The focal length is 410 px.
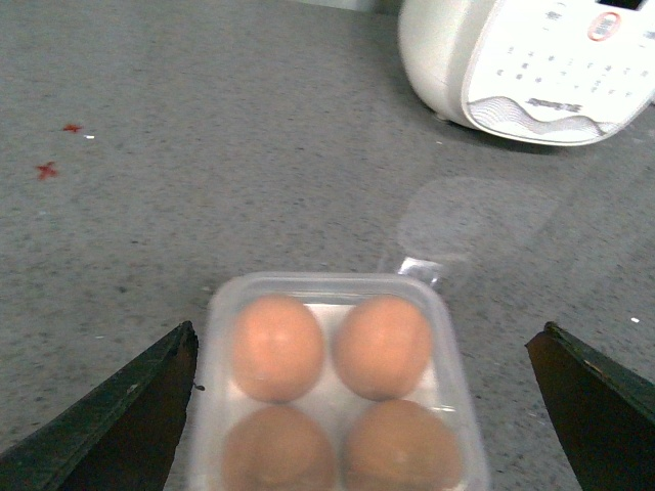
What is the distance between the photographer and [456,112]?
0.34 meters

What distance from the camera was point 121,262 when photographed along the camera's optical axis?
0.740ft

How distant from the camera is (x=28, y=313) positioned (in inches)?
7.81

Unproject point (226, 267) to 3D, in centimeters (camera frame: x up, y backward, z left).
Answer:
(-0.9, -23.5, 5.7)

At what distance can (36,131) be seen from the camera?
0.28 metres

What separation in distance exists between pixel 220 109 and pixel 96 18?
195 mm

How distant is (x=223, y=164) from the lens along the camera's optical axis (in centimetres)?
29.2

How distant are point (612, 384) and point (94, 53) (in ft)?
1.43

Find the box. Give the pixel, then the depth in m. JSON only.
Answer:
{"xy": [450, 349], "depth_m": 0.185}

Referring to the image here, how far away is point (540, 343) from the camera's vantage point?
0.10m

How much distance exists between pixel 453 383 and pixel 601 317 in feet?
0.48

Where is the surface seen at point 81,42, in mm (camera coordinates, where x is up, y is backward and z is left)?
(192, -370, 224)

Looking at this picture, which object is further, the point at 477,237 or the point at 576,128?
the point at 576,128

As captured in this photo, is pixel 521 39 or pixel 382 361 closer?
pixel 382 361

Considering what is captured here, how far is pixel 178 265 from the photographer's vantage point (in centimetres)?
23.1

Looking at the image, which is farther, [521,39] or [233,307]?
[521,39]

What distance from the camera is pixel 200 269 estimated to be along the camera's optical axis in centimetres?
23.1

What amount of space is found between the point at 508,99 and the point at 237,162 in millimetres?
211
